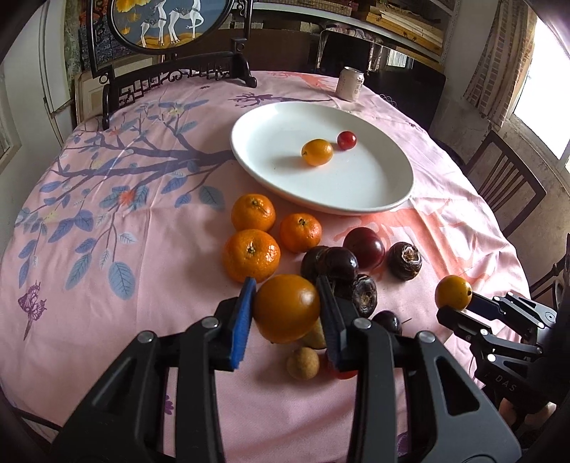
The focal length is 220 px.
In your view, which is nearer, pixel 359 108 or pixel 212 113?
pixel 212 113

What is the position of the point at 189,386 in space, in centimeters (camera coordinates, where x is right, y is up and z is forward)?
(-2.6, -4.4, 4.4)

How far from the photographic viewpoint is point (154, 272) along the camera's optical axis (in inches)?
6.55

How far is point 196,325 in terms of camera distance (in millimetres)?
71

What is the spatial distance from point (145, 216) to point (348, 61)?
10.136 ft

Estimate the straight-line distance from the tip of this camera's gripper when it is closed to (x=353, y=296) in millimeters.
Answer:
59

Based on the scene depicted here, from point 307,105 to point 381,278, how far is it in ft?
1.009

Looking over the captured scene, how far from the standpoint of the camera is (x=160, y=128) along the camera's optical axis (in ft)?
1.016

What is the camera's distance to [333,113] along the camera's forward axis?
0.349 m

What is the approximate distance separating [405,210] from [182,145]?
32.7 centimetres

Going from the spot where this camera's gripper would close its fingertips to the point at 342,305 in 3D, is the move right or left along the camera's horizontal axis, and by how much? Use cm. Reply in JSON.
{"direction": "right", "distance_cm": 2.5}

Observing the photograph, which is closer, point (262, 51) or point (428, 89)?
point (262, 51)

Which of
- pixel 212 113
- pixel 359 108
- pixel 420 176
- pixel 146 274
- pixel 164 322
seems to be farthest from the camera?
pixel 359 108

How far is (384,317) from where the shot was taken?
15.0 cm

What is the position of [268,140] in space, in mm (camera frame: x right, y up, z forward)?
(-24, 122, 296)

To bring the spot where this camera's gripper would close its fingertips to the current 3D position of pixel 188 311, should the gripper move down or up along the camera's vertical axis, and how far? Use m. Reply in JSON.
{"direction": "down", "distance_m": 0.034}

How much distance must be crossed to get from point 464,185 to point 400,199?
0.258 meters

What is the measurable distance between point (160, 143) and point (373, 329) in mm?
351

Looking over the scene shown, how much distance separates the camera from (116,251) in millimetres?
169

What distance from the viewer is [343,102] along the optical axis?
471 millimetres

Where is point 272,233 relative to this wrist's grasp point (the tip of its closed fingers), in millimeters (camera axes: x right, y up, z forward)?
(-12, 27, 80)

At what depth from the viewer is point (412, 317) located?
173 mm

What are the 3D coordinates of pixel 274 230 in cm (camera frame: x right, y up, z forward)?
(-1.0, -0.4, 21.3)

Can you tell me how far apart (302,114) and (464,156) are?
149.7 cm

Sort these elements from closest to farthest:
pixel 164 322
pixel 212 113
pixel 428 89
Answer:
pixel 164 322 → pixel 212 113 → pixel 428 89

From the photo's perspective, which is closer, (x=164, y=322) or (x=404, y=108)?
(x=164, y=322)

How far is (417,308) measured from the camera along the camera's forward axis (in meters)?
0.179
